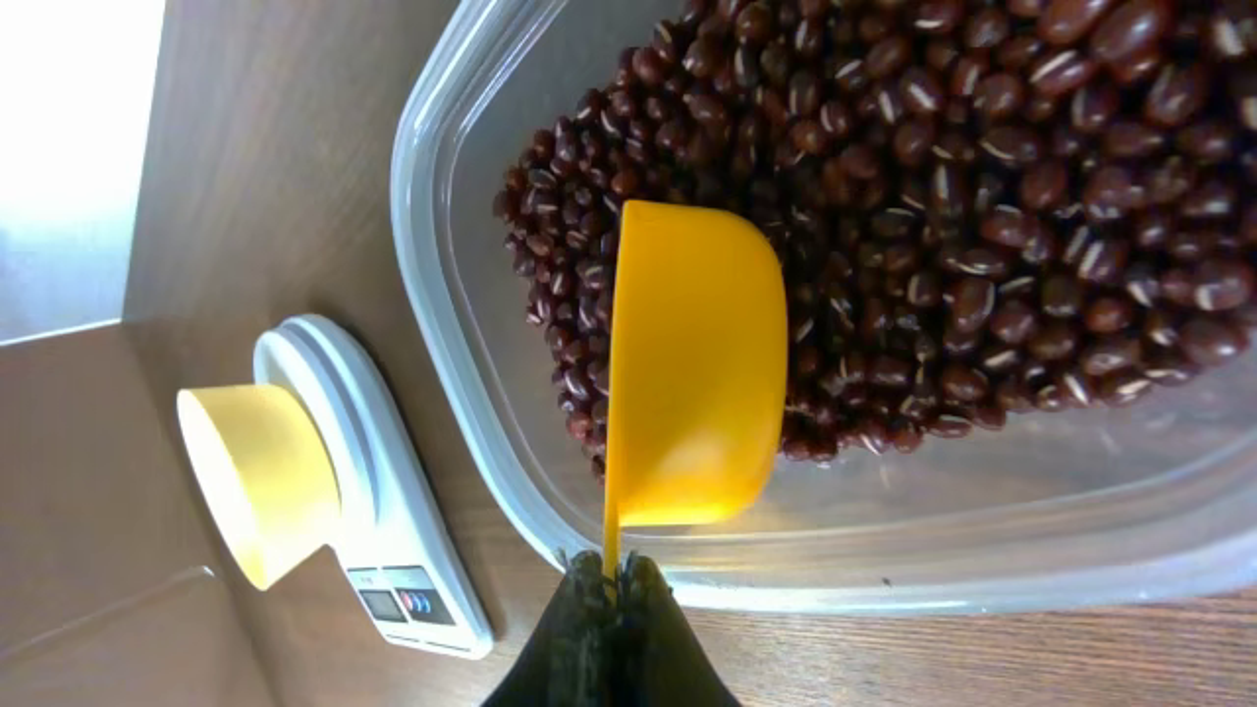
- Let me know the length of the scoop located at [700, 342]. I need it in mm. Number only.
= 54
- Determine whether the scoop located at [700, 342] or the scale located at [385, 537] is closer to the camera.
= scoop
